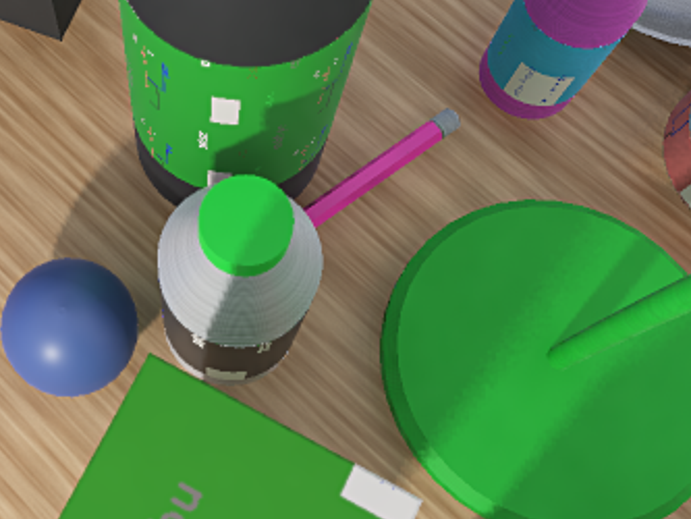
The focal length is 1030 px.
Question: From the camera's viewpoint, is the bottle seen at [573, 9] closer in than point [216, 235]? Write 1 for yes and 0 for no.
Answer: 0

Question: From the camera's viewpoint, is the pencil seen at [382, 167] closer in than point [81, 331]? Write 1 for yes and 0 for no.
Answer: 0

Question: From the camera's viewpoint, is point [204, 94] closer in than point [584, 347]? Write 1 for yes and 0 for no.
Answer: 1

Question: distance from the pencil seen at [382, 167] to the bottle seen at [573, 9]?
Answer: About 10.6 cm.

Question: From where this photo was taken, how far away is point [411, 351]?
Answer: Somewhere near 44.2 cm.

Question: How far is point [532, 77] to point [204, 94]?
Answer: approx 17.9 cm

